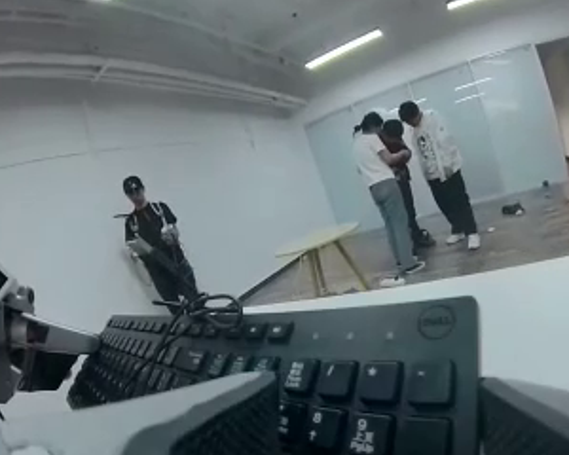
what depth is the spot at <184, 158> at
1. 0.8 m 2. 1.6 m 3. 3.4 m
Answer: 3. 3.4 m
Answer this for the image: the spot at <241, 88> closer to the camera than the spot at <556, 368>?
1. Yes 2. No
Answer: 2. No
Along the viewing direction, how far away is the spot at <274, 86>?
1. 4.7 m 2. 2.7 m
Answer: 1. 4.7 m
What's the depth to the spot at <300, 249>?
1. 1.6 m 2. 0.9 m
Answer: 1. 1.6 m
